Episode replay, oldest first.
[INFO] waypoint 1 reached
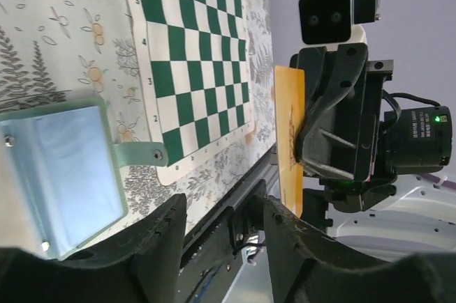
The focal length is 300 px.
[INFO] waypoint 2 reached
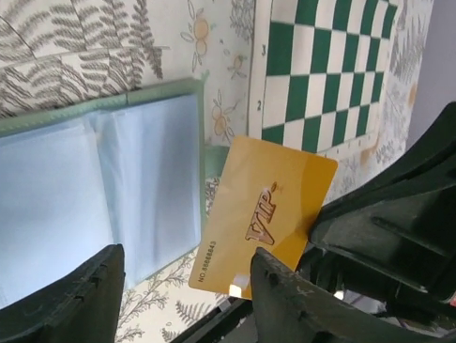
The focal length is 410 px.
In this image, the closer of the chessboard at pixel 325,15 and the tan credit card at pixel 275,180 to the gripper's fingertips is the tan credit card.
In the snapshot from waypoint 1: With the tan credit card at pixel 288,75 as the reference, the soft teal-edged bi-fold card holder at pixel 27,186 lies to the left in the picture.
